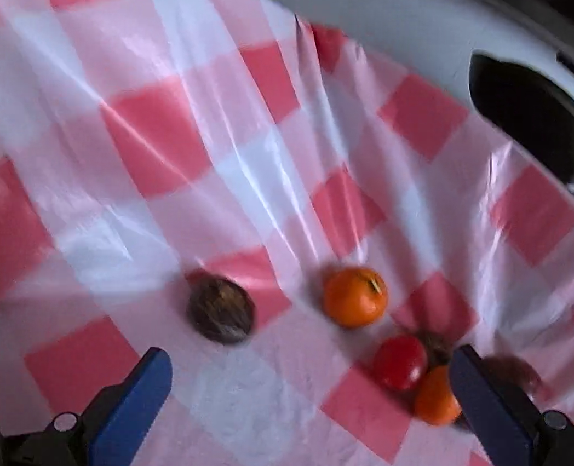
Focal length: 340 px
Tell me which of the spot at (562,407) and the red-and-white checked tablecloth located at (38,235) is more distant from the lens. The spot at (562,407)
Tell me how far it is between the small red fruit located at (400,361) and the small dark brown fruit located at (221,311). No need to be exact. Around 5 inches
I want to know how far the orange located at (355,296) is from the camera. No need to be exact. Around 8 inches
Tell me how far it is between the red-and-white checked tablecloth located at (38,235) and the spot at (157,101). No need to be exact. Around 4 inches
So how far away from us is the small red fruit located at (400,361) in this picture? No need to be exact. Around 8 inches
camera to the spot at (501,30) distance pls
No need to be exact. Around 23 inches
